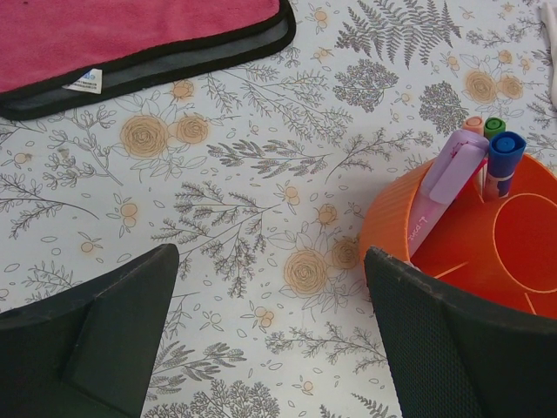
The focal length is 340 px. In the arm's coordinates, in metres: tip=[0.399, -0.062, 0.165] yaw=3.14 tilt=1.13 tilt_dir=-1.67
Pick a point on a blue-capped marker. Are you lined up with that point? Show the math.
Blue-capped marker: at (507, 145)
Spot straight below the gripper: (234, 274)
Error right in the picture ≈ 0.133 m
Error up in the picture ≈ 0.063 m
Picture right, in the arm's axes = (cos(yaw), sin(yaw)) = (cos(3.14), sin(3.14)) = (-1.000, 0.002)
Picture up, in the arm's axes = (-sin(yaw), cos(yaw)) = (-0.002, -1.000)
Move = error right · picture right + error up · picture up = 0.133 · (-1.000, 0.002) + 0.063 · (-0.002, -1.000) = (-0.133, -0.063) m
New position = tip + move = (0.399, -0.062) + (-0.133, -0.063) = (0.266, -0.125) m
Distance to move = √((-0.133)² + (-0.063)²) = 0.147 m
Lined up (within 0.02 m)? 0.147 ≥ 0.02, so no
